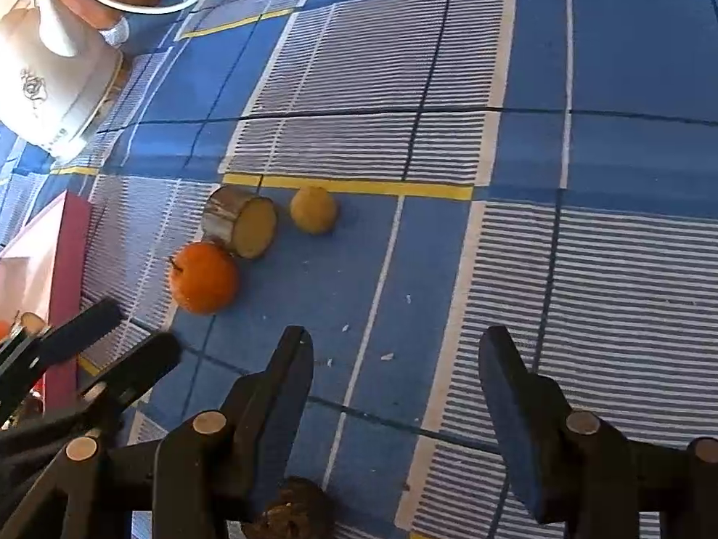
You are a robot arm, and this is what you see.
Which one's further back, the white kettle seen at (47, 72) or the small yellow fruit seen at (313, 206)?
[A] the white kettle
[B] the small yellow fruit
[A]
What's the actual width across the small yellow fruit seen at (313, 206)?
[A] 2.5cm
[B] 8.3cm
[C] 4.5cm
[A]
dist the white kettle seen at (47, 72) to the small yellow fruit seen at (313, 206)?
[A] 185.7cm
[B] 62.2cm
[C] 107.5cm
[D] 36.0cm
[D]
